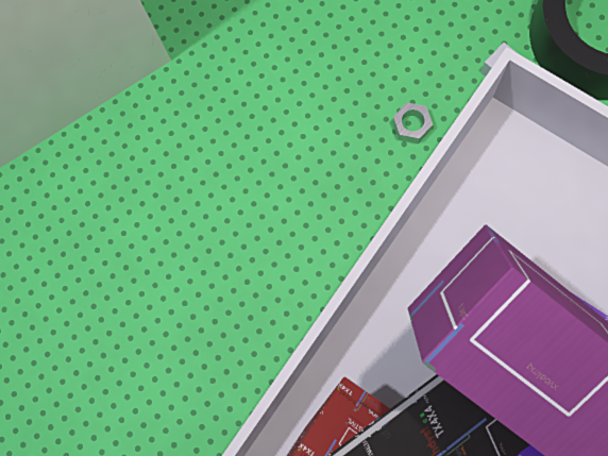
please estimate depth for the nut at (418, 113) 65.8 cm.
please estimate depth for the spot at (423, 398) 49.8 cm.
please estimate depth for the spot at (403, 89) 67.2 cm.
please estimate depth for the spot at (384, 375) 62.5 cm.
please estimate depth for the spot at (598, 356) 44.8 cm.
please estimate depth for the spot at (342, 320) 63.5 cm.
